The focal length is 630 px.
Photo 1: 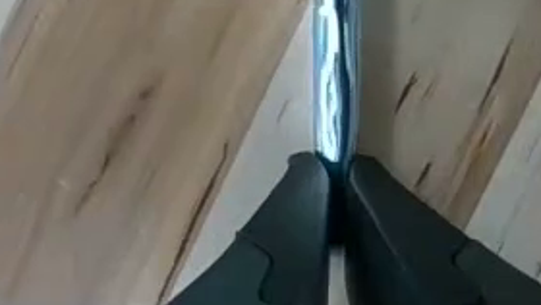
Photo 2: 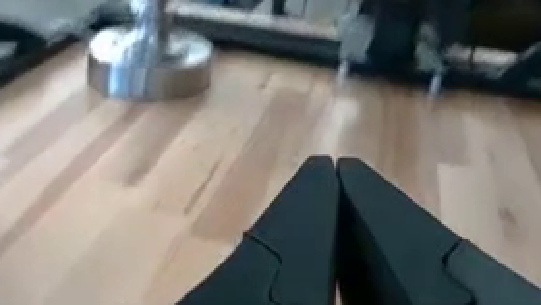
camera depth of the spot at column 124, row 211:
438 mm.
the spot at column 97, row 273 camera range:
377 mm.
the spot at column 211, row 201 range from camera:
459 mm.
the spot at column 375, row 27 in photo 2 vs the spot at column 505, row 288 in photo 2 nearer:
The spot at column 505, row 288 in photo 2.
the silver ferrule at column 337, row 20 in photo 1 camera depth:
88 mm.
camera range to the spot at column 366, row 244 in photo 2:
83 mm.
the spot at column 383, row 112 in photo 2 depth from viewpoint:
637 mm.
